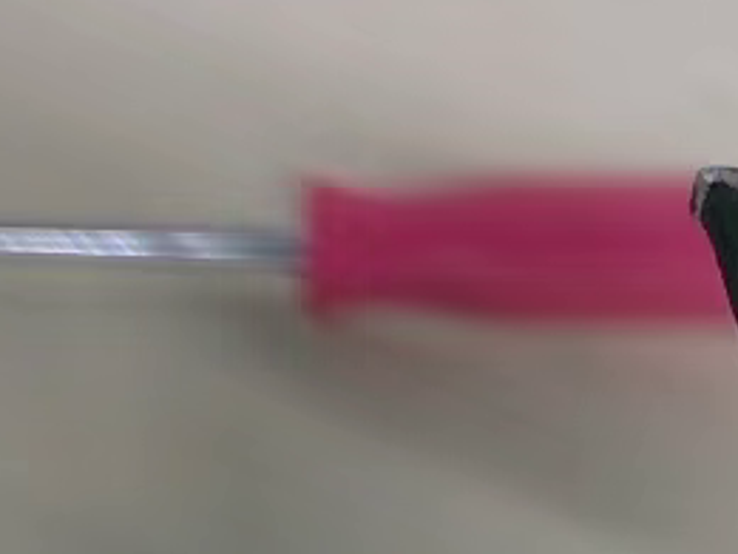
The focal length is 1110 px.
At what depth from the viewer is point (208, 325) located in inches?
6.41

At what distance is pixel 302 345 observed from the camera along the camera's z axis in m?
0.162

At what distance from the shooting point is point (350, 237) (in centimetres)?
16.4

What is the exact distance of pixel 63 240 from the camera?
0.169 meters

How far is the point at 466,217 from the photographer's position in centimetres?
16.2
